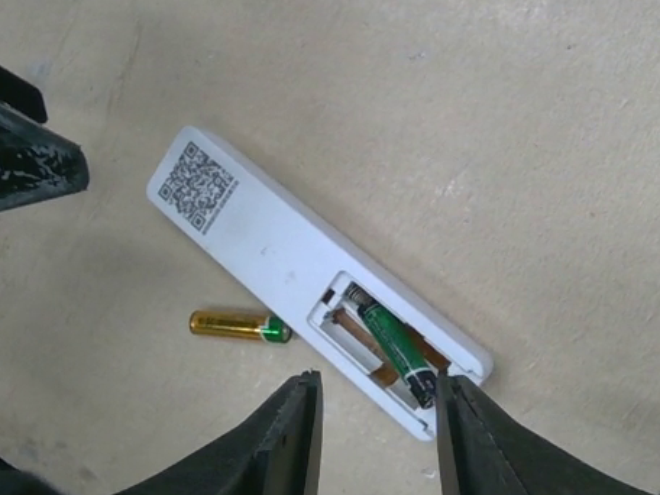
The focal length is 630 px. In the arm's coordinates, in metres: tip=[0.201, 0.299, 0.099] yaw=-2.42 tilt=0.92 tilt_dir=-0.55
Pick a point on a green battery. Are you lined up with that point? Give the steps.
Green battery: at (382, 323)
Where the gripper would land if lowered vertically: (451, 358)
Offset right in the image ≈ -0.023 m
Offset up in the image ≈ 0.011 m
Image right, in the arm's axes = (cos(yaw), sin(yaw)) = (cos(-2.42), sin(-2.42)) = (-0.751, -0.661)
Image up, in the arm's axes = (-sin(yaw), cos(yaw)) = (0.661, -0.751)
Move = offset right × image right + offset up × image up = -0.023 × (-0.751, -0.661) + 0.011 × (0.661, -0.751) = (0.025, 0.007) m
Goal = tip + move = (0.201, 0.299) + (0.025, 0.007) = (0.226, 0.306) m
Distance to move = √(0.025² + 0.007²) = 0.026 m
Lined up (within 0.02 m)? 0.026 ≥ 0.02, so no
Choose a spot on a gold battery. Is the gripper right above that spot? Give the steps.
Gold battery: at (212, 323)
Where the gripper would land if lowered vertically: (451, 358)
Offset right in the image ≈ -0.101 m
Offset up in the image ≈ 0.011 m
Image right, in the arm's axes = (cos(yaw), sin(yaw)) = (cos(-2.42), sin(-2.42)) = (-0.751, -0.661)
Image up, in the arm's axes = (-sin(yaw), cos(yaw)) = (0.661, -0.751)
Move = offset right × image right + offset up × image up = -0.101 × (-0.751, -0.661) + 0.011 × (0.661, -0.751) = (0.083, 0.059) m
Goal = tip + move = (0.201, 0.299) + (0.083, 0.059) = (0.284, 0.358) m
Distance to move = √(0.083² + 0.059²) = 0.102 m
Lined up (within 0.02 m)? 0.102 ≥ 0.02, so no
